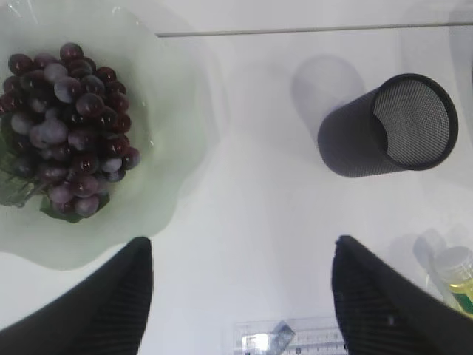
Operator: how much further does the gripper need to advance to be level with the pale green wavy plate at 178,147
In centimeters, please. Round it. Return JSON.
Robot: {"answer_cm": 21}
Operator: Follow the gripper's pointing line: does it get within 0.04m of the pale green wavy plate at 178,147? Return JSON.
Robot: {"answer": false}
